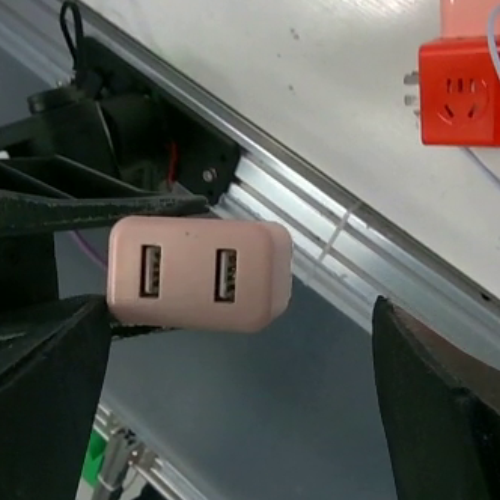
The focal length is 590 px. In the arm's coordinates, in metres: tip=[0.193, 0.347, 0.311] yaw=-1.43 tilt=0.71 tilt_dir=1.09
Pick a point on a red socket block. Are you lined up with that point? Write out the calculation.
Red socket block: pixel (466, 112)
Going straight down, the gripper lands at: (238, 311)
Offset right in the image ≈ -0.019 m (as if seen from straight overhead; perspective puts the point's pixel right of the landing spot)
Offset up in the image ≈ -0.008 m (as if seen from straight overhead; perspective puts the point's pixel above the landing spot)
Image right, in the arm's axes = (cos(yaw), sin(yaw)) = (cos(-1.43), sin(-1.43)) = (0.140, -0.990)
Image up, in the arm's axes = (-sin(yaw), cos(yaw)) = (0.990, 0.140)
Move = offset right × image right + offset up × image up = -0.019 × (0.140, -0.990) + (-0.008) × (0.990, 0.140) = (-0.011, 0.018) m
Target = tip + move = (0.193, 0.347) + (-0.011, 0.018) = (0.182, 0.365) m
Length of the move = √((-0.011)² + 0.018²) = 0.021 m
Lined up (within 0.02 m)? 0.021 ≥ 0.02, so no
